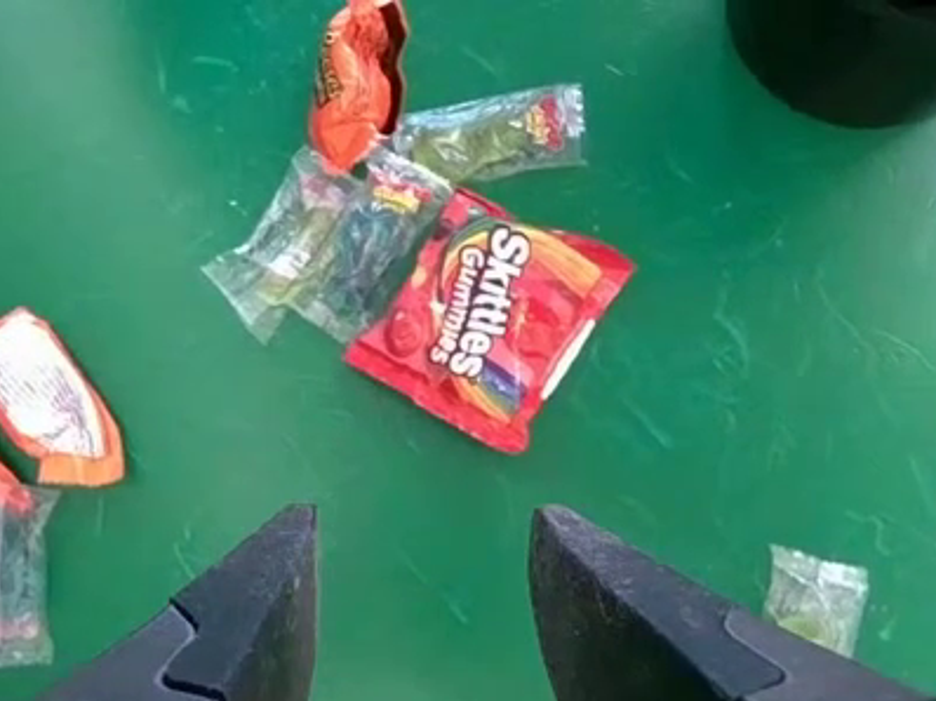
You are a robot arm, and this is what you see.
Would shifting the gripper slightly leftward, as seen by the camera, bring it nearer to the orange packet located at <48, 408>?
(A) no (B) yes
(B) yes
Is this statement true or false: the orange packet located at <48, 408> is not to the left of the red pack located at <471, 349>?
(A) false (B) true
(A) false
